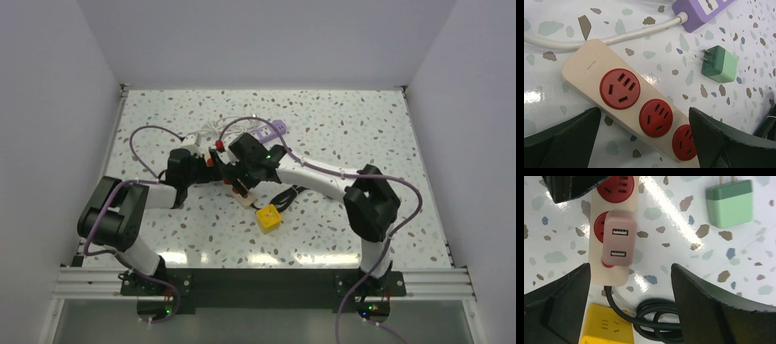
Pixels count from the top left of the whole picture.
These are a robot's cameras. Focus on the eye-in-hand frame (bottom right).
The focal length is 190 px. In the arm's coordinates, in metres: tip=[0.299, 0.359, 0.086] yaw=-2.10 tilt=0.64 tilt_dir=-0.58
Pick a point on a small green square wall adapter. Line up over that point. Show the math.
Small green square wall adapter: at (728, 205)
Going straight down, the gripper lands at: (630, 265)
Error right in the image ~ 0.105 m
Error up in the image ~ 0.049 m
Image right, in the arm's axes = (cos(yaw), sin(yaw)) = (cos(-2.10), sin(-2.10)) = (-0.505, -0.863)
Image up, in the arm's axes = (-sin(yaw), cos(yaw)) = (0.863, -0.505)
Move = error right * image right + error up * image up = 0.105 * (-0.505, -0.863) + 0.049 * (0.863, -0.505) = (-0.011, -0.115) m
Target = tip + move = (0.299, 0.359) + (-0.011, -0.115) = (0.288, 0.244) m
Length of the move = sqrt((-0.011)**2 + (-0.115)**2) = 0.116 m
Already lined up (within 0.02 m)? 0.116 >= 0.02, so no
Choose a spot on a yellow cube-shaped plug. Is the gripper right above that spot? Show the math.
Yellow cube-shaped plug: at (605, 339)
Going straight down, the gripper lands at: (630, 265)
Error right in the image ~ -0.026 m
Error up in the image ~ -0.090 m
Image right, in the arm's axes = (cos(yaw), sin(yaw)) = (cos(-2.10), sin(-2.10)) = (-0.505, -0.863)
Image up, in the arm's axes = (-sin(yaw), cos(yaw)) = (0.863, -0.505)
Move = error right * image right + error up * image up = -0.026 * (-0.505, -0.863) + (-0.090) * (0.863, -0.505) = (-0.065, 0.068) m
Target = tip + move = (0.299, 0.359) + (-0.065, 0.068) = (0.234, 0.427) m
Length of the move = sqrt((-0.065)**2 + 0.068**2) = 0.094 m
Lined up (within 0.02 m)? 0.094 >= 0.02, so no
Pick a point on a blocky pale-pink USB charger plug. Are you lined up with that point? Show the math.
Blocky pale-pink USB charger plug: at (617, 240)
Going straight down, the gripper lands at: (630, 265)
Error right in the image ~ -0.010 m
Error up in the image ~ 0.022 m
Image right, in the arm's axes = (cos(yaw), sin(yaw)) = (cos(-2.10), sin(-2.10)) = (-0.505, -0.863)
Image up, in the arm's axes = (-sin(yaw), cos(yaw)) = (0.863, -0.505)
Move = error right * image right + error up * image up = -0.010 * (-0.505, -0.863) + 0.022 * (0.863, -0.505) = (0.024, -0.002) m
Target = tip + move = (0.299, 0.359) + (0.024, -0.002) = (0.323, 0.357) m
Length of the move = sqrt(0.024**2 + (-0.002)**2) = 0.024 m
Lined up (within 0.02 m)? 0.024 >= 0.02, so no
